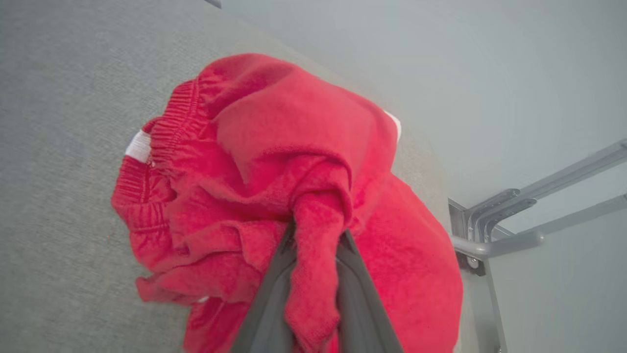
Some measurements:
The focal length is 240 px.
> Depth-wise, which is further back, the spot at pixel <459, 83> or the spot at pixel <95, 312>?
the spot at pixel <459, 83>
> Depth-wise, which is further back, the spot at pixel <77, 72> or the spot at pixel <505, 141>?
the spot at pixel <505, 141>
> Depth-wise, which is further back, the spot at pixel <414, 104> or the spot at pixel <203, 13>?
the spot at pixel <414, 104>
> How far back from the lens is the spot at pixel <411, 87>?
0.564 meters
